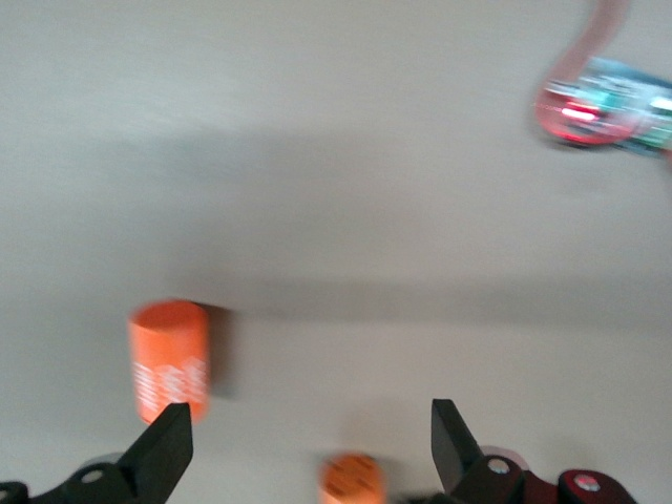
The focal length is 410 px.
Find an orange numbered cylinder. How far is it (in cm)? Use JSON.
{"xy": [166, 330], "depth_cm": 26.6}
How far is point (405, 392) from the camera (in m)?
0.293
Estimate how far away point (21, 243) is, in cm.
30.6
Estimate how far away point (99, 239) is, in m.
0.294
